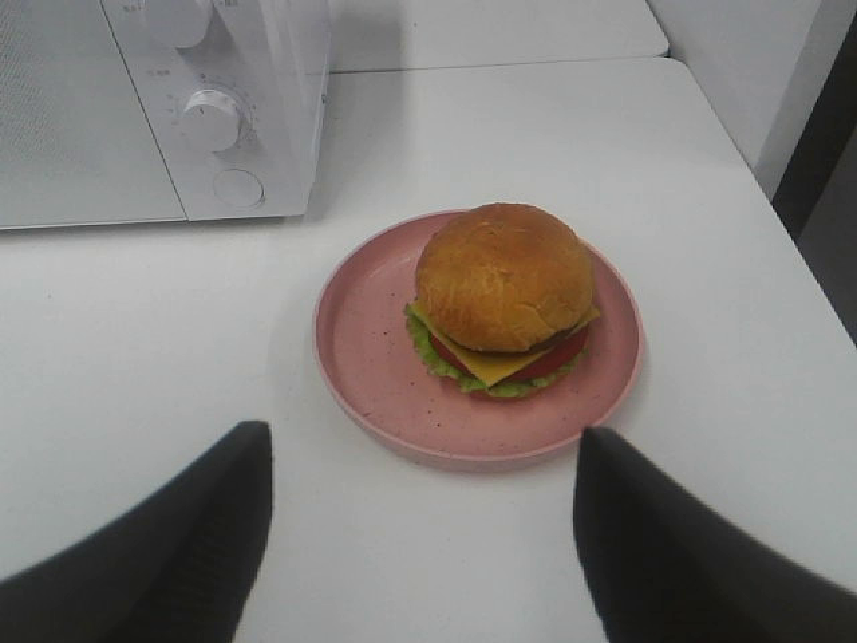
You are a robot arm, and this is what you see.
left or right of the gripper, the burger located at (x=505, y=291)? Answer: Right
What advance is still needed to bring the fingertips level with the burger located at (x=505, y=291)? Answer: 22.9 cm
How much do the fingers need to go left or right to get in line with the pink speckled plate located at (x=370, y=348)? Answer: 3.7 cm left
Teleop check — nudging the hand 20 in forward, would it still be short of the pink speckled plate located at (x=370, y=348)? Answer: Nope
